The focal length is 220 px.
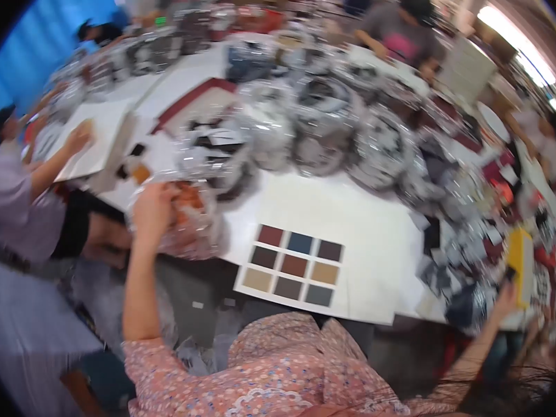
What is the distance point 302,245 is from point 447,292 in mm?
493

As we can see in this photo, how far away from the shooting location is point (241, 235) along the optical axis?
0.556 meters

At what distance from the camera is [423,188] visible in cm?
48.6

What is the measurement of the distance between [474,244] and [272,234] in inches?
22.75

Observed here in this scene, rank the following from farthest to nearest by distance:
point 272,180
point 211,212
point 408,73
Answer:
point 408,73 > point 272,180 > point 211,212

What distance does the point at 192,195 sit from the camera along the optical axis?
1.467ft

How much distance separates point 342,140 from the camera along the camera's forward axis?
1.732 ft

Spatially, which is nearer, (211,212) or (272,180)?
(211,212)

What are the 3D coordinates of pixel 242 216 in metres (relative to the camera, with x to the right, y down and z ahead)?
(-0.097, 0.020, 0.576)

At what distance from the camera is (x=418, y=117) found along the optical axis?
0.605 meters

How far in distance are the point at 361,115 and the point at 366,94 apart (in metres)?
0.228

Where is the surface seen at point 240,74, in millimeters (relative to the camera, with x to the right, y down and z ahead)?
(-144, -499, 676)

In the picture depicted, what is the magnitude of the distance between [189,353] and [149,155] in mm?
1097

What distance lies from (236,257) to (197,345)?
93.3cm

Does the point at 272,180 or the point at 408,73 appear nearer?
the point at 272,180

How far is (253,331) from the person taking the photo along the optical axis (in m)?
0.483

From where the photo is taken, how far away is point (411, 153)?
48.3 centimetres

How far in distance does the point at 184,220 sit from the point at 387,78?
83.7 cm

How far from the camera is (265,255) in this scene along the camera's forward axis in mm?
538

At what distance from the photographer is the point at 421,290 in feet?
1.576

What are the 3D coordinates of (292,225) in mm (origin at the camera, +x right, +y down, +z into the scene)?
(39, 45, 565)

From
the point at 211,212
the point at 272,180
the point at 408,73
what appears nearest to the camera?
the point at 211,212
